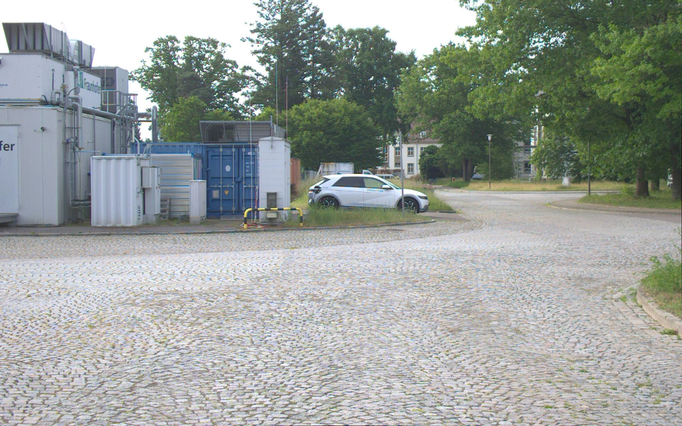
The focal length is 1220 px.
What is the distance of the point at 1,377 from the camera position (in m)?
9.30

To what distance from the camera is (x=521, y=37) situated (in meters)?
57.3

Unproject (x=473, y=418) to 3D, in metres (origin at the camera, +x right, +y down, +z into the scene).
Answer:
(0.88, 1.36, 7.95)

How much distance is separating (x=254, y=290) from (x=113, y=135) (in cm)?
2621

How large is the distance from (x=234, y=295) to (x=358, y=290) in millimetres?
2003

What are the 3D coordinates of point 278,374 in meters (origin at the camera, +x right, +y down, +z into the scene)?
(-0.48, 1.32, 9.74)

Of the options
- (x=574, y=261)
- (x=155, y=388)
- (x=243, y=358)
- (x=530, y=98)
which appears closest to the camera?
(x=155, y=388)

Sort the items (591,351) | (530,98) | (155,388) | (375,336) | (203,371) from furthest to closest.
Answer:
(530,98) → (375,336) → (591,351) → (203,371) → (155,388)

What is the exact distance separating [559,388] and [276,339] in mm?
3456

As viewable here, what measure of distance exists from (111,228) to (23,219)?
8.43 ft

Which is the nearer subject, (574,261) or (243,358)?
(243,358)

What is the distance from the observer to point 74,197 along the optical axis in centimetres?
3606

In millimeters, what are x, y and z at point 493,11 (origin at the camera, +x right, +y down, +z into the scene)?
(7878, -10002, 62125)

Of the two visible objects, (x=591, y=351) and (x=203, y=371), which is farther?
(x=591, y=351)

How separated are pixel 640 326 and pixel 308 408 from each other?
6.67 metres

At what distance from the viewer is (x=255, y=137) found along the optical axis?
137 ft

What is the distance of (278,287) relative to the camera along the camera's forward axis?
687 inches

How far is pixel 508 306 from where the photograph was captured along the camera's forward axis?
613 inches

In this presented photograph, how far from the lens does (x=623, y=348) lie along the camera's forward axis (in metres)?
11.8

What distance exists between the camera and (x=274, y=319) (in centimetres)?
1351

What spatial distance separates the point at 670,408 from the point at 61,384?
442 centimetres

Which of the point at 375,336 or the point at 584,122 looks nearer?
the point at 375,336

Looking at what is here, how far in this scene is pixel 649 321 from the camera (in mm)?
14368
